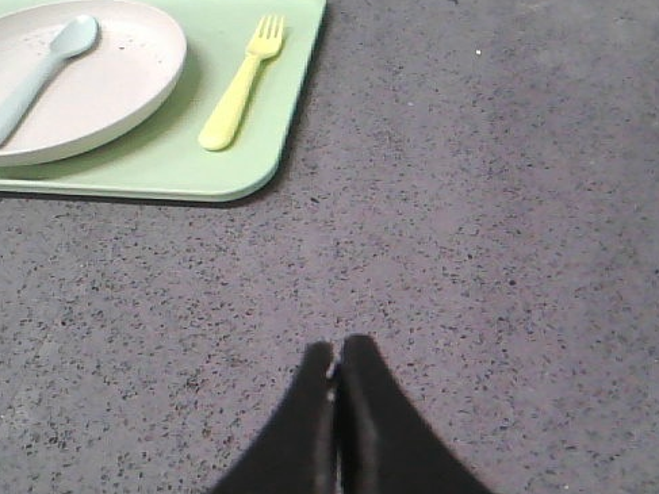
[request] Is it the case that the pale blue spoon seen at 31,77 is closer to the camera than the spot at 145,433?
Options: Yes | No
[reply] No
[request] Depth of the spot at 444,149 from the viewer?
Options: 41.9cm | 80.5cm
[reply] 41.9cm
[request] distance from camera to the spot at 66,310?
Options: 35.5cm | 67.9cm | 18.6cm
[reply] 35.5cm
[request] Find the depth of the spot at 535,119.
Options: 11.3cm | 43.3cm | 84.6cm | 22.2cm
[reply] 43.3cm
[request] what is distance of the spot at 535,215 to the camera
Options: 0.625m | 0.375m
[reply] 0.375m
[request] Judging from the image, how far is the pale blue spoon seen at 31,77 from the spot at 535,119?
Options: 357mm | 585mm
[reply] 357mm
